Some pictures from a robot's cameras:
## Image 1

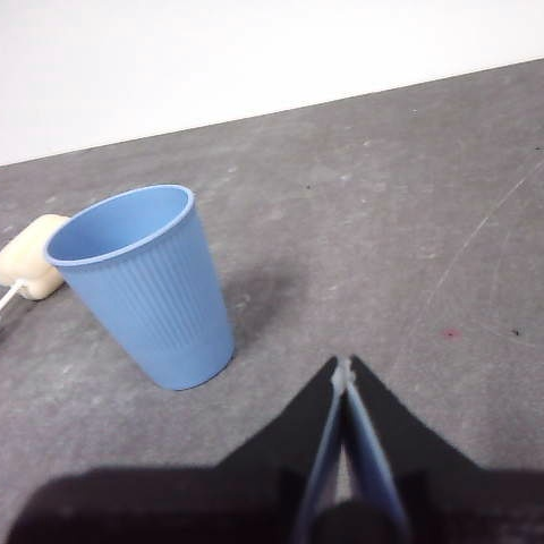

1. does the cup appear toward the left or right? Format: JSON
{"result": "left"}
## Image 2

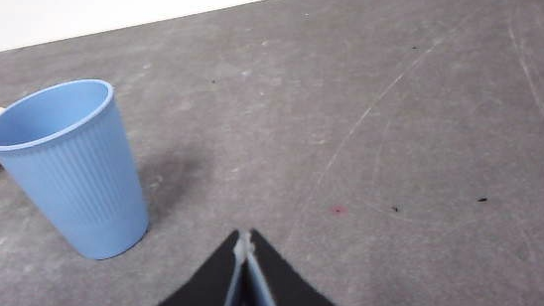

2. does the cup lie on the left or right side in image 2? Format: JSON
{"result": "left"}
